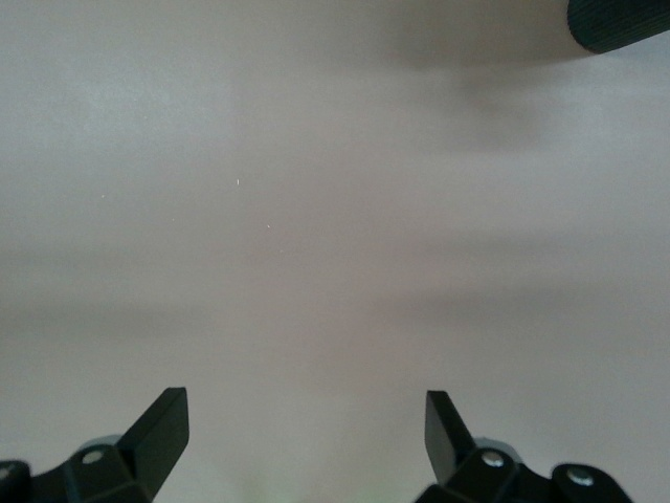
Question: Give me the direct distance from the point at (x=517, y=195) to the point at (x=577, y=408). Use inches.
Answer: As the crow flies, the point at (x=517, y=195) to the point at (x=577, y=408) is 13.5 inches.

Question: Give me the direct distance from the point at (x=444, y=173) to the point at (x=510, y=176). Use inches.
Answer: As the crow flies, the point at (x=444, y=173) to the point at (x=510, y=176) is 3.4 inches.

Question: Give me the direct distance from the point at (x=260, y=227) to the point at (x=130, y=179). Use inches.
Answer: As the crow flies, the point at (x=260, y=227) to the point at (x=130, y=179) is 6.8 inches.

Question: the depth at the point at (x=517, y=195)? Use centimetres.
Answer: In this image, the depth of the point at (x=517, y=195) is roughly 52.7 centimetres.

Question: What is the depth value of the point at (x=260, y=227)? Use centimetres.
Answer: From the viewpoint of this photo, the point at (x=260, y=227) is 52.9 centimetres away.

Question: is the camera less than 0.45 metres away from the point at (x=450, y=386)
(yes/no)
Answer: No

